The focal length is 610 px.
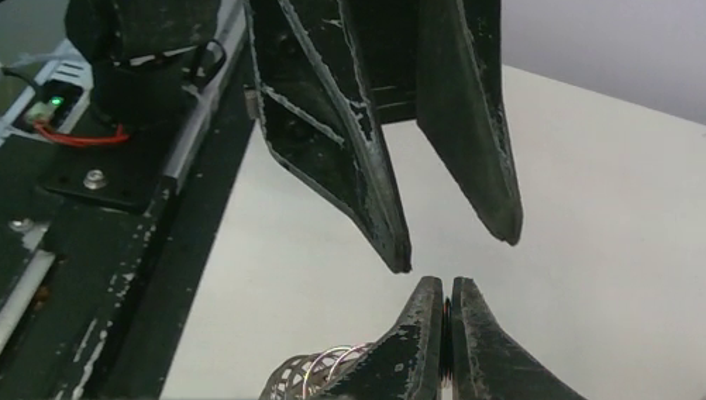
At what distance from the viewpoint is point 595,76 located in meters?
0.784

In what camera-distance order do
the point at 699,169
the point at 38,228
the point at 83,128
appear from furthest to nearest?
the point at 699,169 → the point at 83,128 → the point at 38,228

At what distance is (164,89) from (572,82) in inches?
21.38

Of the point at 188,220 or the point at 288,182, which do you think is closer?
the point at 188,220

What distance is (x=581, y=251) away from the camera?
0.525 m

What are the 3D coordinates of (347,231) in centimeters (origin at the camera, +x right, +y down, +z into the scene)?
(-0.3, 2.5, 48.5)

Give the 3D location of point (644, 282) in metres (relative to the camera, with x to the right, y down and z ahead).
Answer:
(0.264, 0.074, 0.513)

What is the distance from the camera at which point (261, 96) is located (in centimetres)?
20.9

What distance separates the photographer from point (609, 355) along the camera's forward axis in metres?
0.451

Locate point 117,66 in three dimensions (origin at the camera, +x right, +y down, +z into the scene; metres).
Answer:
(-0.158, -0.091, 0.451)

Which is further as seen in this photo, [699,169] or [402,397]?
[699,169]

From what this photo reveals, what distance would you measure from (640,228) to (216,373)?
0.413 meters

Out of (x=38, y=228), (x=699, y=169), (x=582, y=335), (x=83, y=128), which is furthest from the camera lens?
(x=699, y=169)

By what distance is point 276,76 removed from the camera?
20.4cm

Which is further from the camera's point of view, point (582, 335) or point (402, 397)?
point (582, 335)

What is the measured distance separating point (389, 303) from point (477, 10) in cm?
29.8

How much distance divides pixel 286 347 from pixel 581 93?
19.38 inches

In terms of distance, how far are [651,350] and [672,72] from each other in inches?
18.10

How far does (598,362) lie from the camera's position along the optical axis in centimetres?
44.3

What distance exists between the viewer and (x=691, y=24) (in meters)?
0.710

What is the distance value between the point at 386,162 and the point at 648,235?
1.589 ft

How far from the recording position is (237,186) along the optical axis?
49.6cm

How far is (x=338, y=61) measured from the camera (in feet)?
0.553
